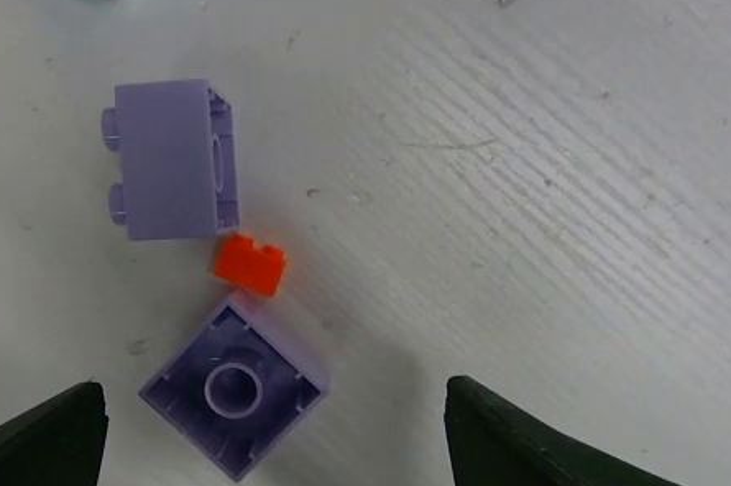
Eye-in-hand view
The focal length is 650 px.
Measured at the fingertips, my distance to the purple lego at pixel 171,135 is 6.1 centimeters.
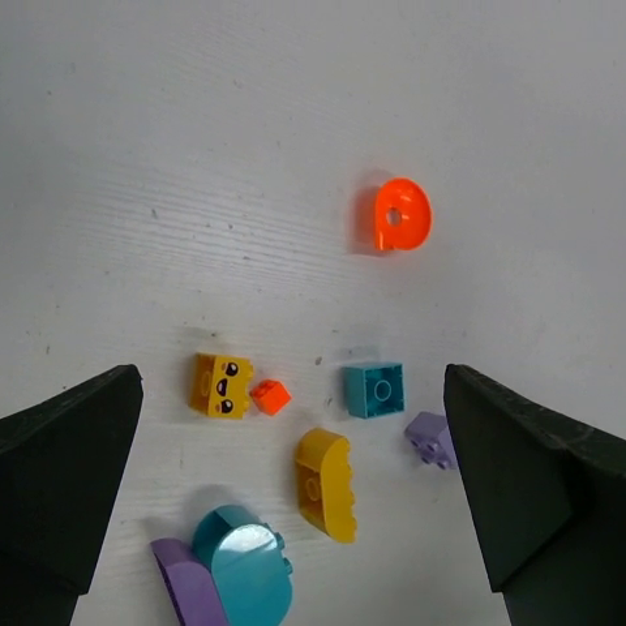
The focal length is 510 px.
Measured at the fingertips, my distance to the teal block at pixel 373,385 is 17.6 centimeters.
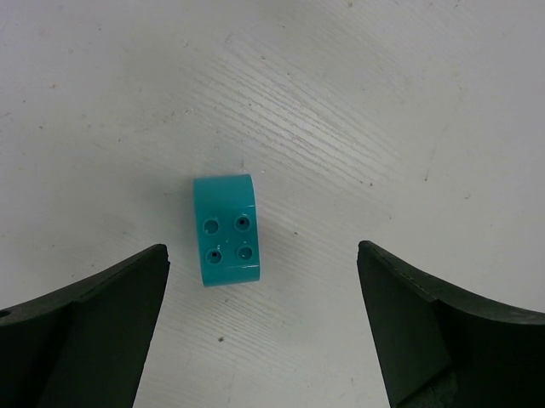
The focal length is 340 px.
Measured at the fingertips, my distance to the teal lego at pixel 226,216 is 3.5 centimeters.
